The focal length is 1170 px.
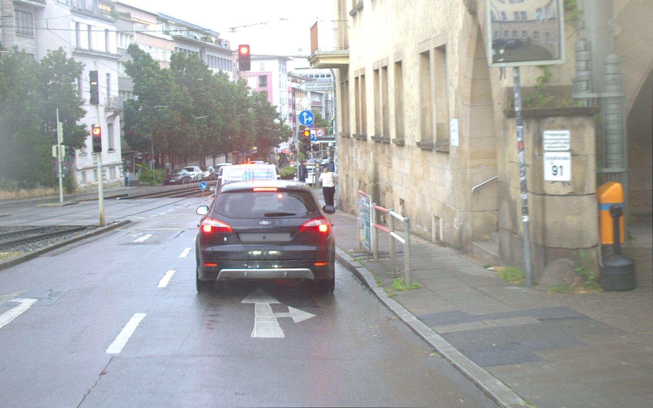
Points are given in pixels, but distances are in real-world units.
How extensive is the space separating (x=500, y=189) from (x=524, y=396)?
35.6ft

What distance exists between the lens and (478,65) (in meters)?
18.3

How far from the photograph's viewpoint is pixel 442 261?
18.8 metres

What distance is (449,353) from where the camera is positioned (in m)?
10.6

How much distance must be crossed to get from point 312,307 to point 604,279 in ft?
11.4

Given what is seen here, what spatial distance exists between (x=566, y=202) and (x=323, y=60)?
2635 centimetres

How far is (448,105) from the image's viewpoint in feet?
70.2

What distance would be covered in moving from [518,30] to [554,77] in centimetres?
214

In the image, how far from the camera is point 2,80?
70944 mm

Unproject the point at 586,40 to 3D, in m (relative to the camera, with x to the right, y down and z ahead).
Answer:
(3.50, -2.11, 15.57)

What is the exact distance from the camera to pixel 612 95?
1466 cm

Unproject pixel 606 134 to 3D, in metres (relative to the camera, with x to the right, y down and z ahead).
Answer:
(3.53, -0.81, 14.54)

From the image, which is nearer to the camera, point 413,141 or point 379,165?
point 413,141

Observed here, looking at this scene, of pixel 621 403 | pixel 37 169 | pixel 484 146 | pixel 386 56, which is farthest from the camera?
pixel 37 169

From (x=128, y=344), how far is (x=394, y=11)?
61.9 ft

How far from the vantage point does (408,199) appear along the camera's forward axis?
27.0m

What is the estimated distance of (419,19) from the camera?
24.2 m

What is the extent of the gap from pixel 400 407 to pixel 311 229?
6.28 meters

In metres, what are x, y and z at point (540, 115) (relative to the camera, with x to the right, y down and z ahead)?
(2.66, -1.04, 14.38)

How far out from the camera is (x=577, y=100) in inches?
616

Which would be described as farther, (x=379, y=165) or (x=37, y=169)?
(x=37, y=169)

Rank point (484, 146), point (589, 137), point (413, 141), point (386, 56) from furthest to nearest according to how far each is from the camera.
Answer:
point (386, 56)
point (413, 141)
point (484, 146)
point (589, 137)
